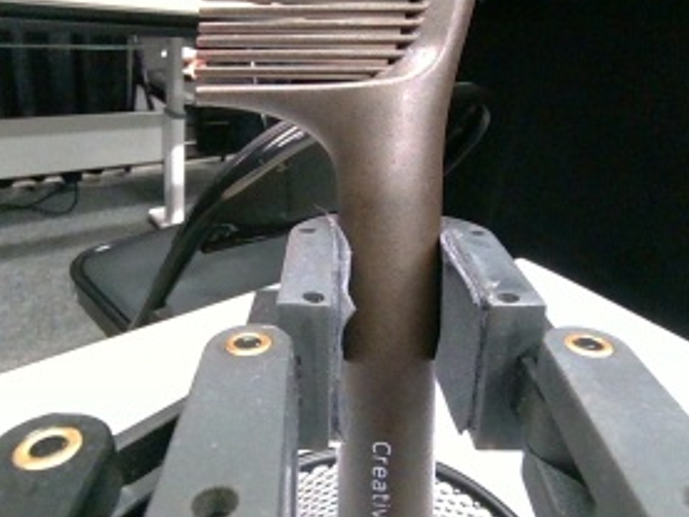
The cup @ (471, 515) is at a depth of 14.6 centimeters.
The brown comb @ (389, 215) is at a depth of 9.5 centimeters.
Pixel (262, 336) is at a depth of 7.5 centimeters.
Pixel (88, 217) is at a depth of 177.8 centimeters.
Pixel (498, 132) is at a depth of 125.3 centimeters.
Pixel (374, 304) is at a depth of 9.7 centimeters.
